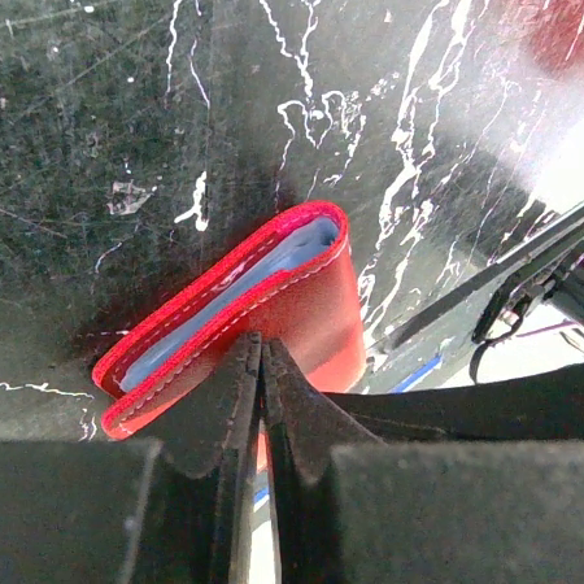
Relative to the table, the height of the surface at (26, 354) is 0mm.
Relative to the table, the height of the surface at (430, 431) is 60mm.
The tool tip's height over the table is 15mm.
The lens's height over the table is 77mm.
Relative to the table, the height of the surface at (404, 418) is 53mm.
